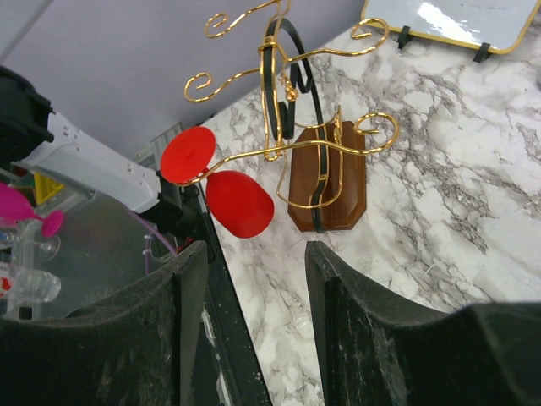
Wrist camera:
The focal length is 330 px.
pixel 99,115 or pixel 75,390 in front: pixel 75,390
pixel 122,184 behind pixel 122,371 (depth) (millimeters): 431
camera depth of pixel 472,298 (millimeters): 449
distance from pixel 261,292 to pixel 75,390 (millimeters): 536
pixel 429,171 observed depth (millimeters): 541
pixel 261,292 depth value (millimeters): 573
